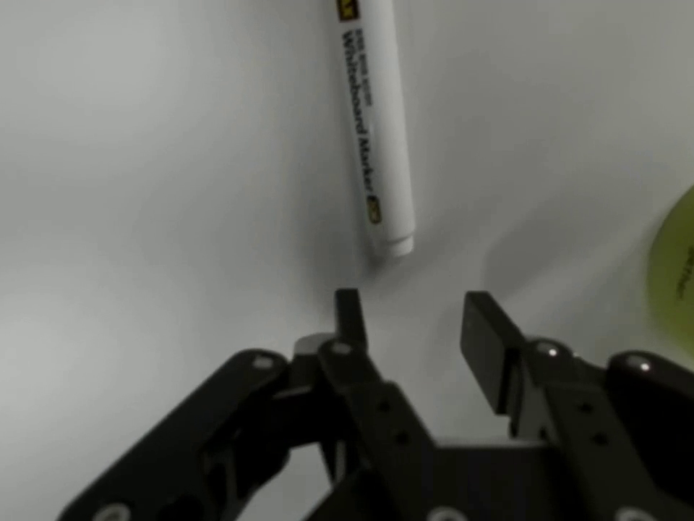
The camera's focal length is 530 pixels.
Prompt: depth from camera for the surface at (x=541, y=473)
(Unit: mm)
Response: Approximately 91 mm.

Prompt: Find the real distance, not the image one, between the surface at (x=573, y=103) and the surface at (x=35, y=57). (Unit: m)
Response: My estimate is 0.158 m.

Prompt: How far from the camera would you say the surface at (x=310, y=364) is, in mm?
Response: Estimated at 128 mm.

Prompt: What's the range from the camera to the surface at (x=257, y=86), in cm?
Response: It's roughly 15.5 cm from the lens.

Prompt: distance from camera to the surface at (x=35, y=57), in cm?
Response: That's 14.8 cm.

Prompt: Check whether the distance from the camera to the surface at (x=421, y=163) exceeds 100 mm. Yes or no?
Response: yes

